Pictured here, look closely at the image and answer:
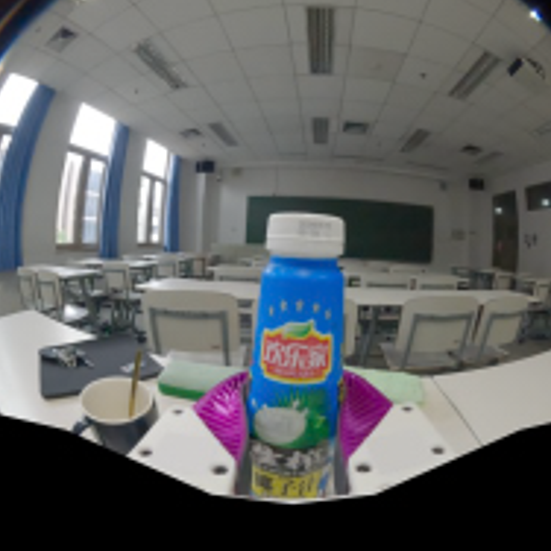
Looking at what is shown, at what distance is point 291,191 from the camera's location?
18.873 ft

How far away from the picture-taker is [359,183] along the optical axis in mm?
5507

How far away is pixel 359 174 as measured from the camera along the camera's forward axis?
215.88 inches

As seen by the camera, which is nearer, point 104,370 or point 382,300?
point 104,370

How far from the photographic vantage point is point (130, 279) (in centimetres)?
225.6

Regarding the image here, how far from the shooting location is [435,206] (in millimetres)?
5264

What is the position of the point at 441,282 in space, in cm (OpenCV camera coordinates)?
(147.4, 7.1, 195.4)

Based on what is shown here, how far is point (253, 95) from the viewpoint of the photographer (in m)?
2.623

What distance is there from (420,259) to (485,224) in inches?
83.29

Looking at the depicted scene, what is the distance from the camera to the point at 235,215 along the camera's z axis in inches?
235.83

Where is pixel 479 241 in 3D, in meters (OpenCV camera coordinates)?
(5.176, -0.852, 4.976)

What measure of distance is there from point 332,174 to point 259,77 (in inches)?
145.48

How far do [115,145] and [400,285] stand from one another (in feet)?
14.146

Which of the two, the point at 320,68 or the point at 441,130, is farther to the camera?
the point at 441,130

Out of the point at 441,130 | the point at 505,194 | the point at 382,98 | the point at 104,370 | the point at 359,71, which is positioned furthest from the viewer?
the point at 505,194

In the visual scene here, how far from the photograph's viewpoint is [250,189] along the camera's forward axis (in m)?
5.874

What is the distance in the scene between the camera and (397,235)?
5.376 m

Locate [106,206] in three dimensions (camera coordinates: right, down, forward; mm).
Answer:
(-2597, -1027, 3181)

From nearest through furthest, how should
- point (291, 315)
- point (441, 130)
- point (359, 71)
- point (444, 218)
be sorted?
point (291, 315)
point (359, 71)
point (441, 130)
point (444, 218)

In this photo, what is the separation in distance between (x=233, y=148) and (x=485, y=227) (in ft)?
20.373

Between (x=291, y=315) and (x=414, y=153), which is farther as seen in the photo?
(x=414, y=153)

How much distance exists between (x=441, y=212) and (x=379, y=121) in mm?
3445

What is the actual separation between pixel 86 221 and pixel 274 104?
126.72 inches
